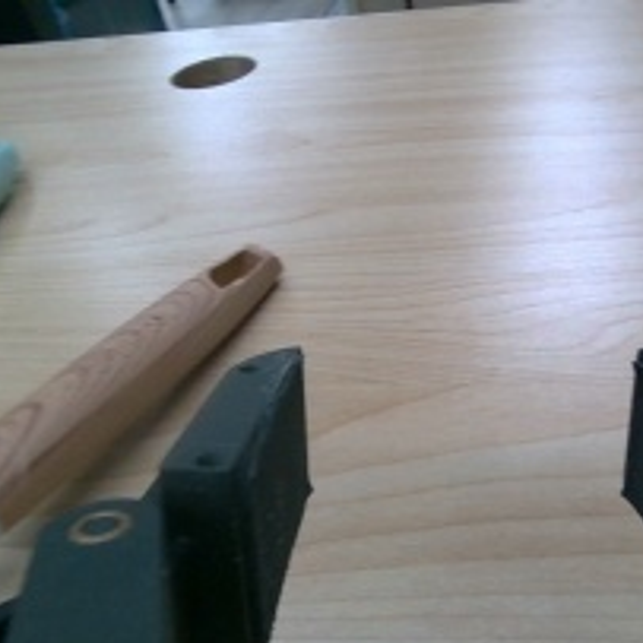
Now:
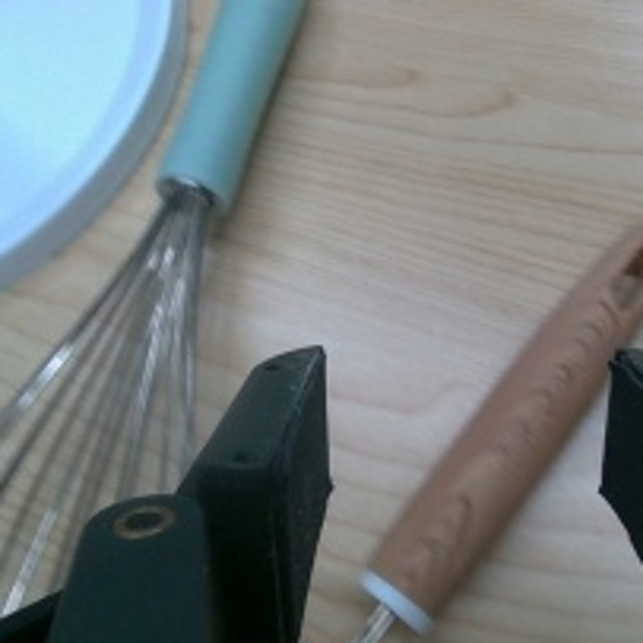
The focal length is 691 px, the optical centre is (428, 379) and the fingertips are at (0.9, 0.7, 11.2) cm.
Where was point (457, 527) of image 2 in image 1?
[23, 426]
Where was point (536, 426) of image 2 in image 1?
[122, 354]
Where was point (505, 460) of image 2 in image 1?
[84, 377]
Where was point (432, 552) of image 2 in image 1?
out of view
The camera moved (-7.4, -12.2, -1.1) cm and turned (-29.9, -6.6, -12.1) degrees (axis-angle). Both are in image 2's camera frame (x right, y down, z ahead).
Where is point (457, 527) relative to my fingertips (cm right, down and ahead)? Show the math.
Same point in image 1: (23, 426)
Lens distortion: small
With the camera's turn undone = (23, 426) rotated by (29.9, 6.6, 12.1) degrees = (116, -37)
Disparity in y = -37 - 527 = -564 px
Pixels from centre = -37 - 379 = -416 px
Depth = (focal length * move down - pixels from centre * move ahead) / disparity = (691 * (-12.2) - (-416) * (-1.1)) / (-564) = (-8430.2 - 457.6) / (-564) = -8887.8 / (-564) = 15.8 cm
Right of the camera = (x - centre x) * depth / focal length = (457 - 428) * 15.8 / 691 = 0.7 cm
Down from the camera = (y - centre y) * depth / focal length = (527 - 379) * 15.8 / 691 = 3.4 cm
Offset = (right, down, depth) - fingertips = (0.7, 3.4, 15.8) - (0.9, 0.7, 11.2) = (-0.2, 2.7, 4.6) cm
Between the fingers? no
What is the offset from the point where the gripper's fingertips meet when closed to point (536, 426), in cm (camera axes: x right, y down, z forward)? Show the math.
Same point in image 1: (122, 354)
Lens distortion: small
With the camera's turn undone = (122, 354) rotated by (29.9, 6.6, 12.1) degrees = (220, -110)
Disparity in y = -110 - 426 = -536 px
Pixels from centre = -110 - 379 = -489 px
Depth = (focal length * move down - pixels from centre * move ahead) / disparity = (691 * (-12.2) - (-489) * (-1.1)) / (-536) = (-8430.2 - 537.9) / (-536) = -8968.1 / (-536) = 16.7 cm
Right of the camera = (x - centre x) * depth / focal length = (536 - 428) * 16.7 / 691 = 2.6 cm
Down from the camera = (y - centre y) * depth / focal length = (426 - 379) * 16.7 / 691 = 1.1 cm
Offset = (right, down, depth) - fingertips = (2.6, 1.1, 16.7) - (0.9, 0.7, 11.2) = (1.7, 0.4, 5.5) cm
Between the fingers? no
